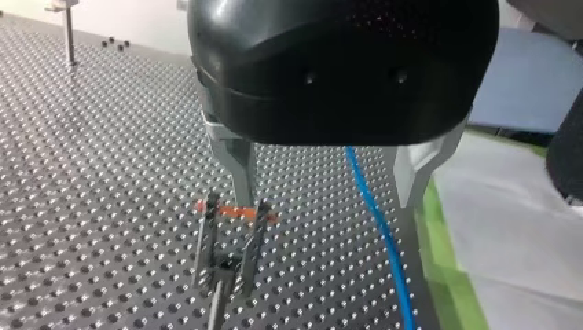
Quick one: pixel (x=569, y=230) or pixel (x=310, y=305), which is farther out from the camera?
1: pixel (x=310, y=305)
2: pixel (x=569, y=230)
2
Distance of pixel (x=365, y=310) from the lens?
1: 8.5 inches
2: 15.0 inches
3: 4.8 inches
2
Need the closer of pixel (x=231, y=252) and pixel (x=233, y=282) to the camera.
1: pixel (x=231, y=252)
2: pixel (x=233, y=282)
2
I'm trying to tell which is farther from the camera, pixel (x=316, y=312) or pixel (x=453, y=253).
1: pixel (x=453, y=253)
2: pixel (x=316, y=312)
1
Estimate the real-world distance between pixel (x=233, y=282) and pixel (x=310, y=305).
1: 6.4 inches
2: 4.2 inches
1
